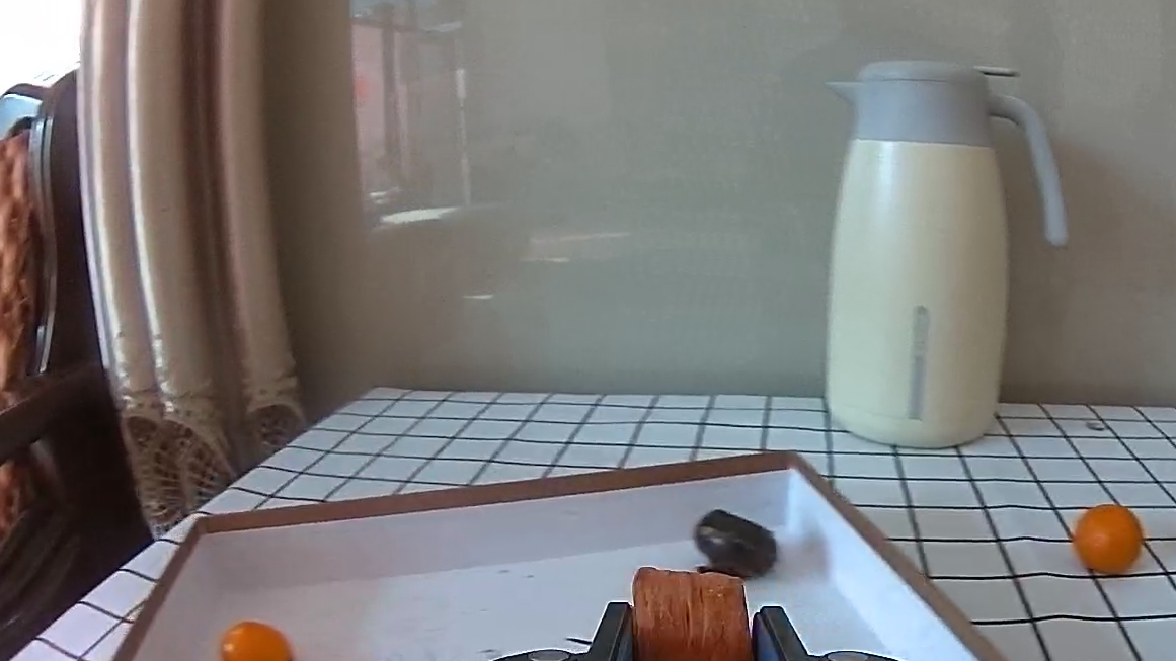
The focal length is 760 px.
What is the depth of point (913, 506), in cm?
46.0
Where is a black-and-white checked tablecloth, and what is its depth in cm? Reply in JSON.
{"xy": [1002, 554], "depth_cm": 40.3}
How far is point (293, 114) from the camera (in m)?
0.640
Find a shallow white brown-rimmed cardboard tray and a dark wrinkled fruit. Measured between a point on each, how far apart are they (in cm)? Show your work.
Shallow white brown-rimmed cardboard tray: pixel (516, 500), depth ~ 38.9 cm
Dark wrinkled fruit: pixel (735, 541), depth ~ 36.6 cm
Difference in the image plane ~ 11.5 cm
Depth difference = 38.9 - 36.6 = 2.3 cm
Total distance = sqrt(difference in the image plane**2 + depth difference**2) = sqrt(11.5**2 + 2.3**2) = 11.7 cm
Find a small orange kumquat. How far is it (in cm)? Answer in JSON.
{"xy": [254, 657], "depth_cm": 27.7}
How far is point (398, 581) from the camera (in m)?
0.377
